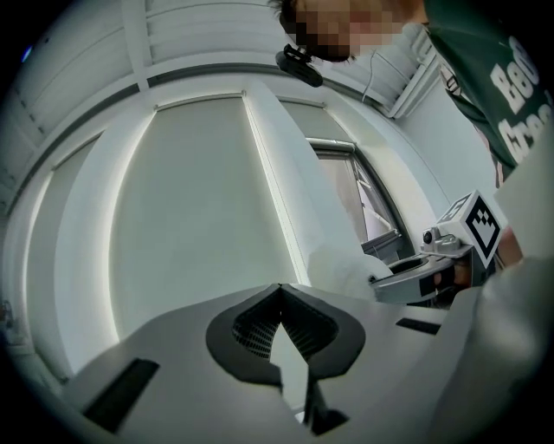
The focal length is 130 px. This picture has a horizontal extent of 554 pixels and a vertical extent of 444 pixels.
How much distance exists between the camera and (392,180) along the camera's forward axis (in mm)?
723

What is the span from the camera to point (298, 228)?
392mm

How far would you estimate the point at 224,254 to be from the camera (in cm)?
40.8

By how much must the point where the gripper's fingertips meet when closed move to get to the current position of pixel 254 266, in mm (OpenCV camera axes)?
(-86, 94, 303)

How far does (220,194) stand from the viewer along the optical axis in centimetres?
48.4

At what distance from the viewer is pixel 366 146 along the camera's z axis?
2.747ft

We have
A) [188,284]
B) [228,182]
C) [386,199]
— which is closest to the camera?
[188,284]

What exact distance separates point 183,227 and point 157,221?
0.118m

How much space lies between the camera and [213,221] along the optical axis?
1.445 ft

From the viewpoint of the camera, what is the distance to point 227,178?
51.7 centimetres

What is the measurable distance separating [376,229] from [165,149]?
1486mm

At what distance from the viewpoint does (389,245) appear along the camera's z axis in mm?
655

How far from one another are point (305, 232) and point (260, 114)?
61.3cm

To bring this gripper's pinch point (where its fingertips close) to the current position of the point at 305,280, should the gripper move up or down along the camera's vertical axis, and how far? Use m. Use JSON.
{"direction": "down", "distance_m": 0.131}

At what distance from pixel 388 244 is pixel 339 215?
63.1 centimetres

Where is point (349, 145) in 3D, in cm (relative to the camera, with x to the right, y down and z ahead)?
(56.5, -60.7, 87.4)

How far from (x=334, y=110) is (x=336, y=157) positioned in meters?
0.582

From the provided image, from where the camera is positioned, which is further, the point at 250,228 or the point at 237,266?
the point at 250,228

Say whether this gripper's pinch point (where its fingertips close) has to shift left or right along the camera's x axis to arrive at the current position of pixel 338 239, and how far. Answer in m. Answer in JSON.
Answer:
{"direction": "right", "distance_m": 0.133}

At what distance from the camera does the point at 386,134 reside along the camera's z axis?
2.391 feet

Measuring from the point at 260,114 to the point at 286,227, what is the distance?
55.7cm

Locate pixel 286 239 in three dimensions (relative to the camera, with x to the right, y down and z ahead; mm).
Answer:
(30, 65, 468)

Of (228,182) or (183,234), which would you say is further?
(228,182)

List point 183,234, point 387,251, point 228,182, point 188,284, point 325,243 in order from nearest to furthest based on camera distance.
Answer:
1. point 325,243
2. point 188,284
3. point 183,234
4. point 228,182
5. point 387,251

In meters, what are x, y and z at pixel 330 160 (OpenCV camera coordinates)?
(0.435, -0.508, 0.988)

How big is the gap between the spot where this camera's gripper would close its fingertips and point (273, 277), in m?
0.329
